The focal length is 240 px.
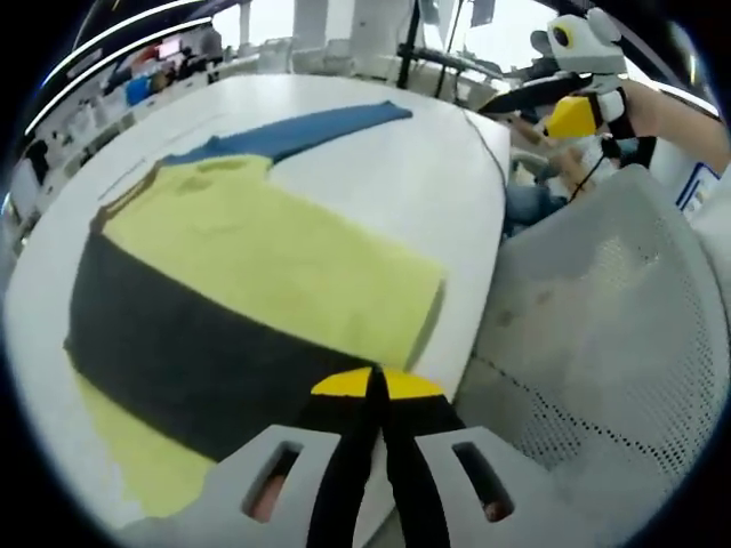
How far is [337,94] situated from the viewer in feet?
1.484

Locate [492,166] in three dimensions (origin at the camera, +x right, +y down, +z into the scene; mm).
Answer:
(177, -153, 311)

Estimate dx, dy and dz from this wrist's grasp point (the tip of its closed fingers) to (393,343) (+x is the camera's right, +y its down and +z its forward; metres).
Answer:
(0.013, -0.006, 0.015)

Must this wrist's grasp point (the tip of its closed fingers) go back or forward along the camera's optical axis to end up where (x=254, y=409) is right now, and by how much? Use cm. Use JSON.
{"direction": "back", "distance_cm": 1.9}

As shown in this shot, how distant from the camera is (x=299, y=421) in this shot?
61 millimetres

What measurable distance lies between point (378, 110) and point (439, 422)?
1.534ft

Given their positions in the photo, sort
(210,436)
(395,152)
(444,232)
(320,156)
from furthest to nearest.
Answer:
1. (395,152)
2. (320,156)
3. (444,232)
4. (210,436)

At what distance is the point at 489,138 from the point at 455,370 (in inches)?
17.52

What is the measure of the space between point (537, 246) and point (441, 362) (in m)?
0.135

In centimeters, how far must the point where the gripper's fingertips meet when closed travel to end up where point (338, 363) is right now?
1.9

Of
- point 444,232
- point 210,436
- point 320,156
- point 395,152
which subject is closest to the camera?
point 210,436

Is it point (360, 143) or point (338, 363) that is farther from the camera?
point (360, 143)

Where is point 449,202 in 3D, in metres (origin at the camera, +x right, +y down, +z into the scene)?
(0.076, -0.067, 0.235)

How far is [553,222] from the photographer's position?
17.0 centimetres

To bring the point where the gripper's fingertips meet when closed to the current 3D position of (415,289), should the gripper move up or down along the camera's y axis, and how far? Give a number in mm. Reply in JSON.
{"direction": "up", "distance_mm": 36}

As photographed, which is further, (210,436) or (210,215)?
(210,215)

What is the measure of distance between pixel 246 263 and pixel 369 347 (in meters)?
0.106

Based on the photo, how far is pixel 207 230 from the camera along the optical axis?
0.173m

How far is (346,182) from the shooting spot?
234 mm

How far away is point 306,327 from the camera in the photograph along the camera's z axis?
139 mm

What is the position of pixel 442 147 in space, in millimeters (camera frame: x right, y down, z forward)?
(100, -178, 318)

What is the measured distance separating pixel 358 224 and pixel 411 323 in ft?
0.295

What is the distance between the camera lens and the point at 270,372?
0.120 metres

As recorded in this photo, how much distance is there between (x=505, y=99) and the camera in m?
0.198

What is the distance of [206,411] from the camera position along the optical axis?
97 millimetres

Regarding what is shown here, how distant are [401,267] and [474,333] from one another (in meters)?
0.070

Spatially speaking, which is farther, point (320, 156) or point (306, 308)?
point (320, 156)
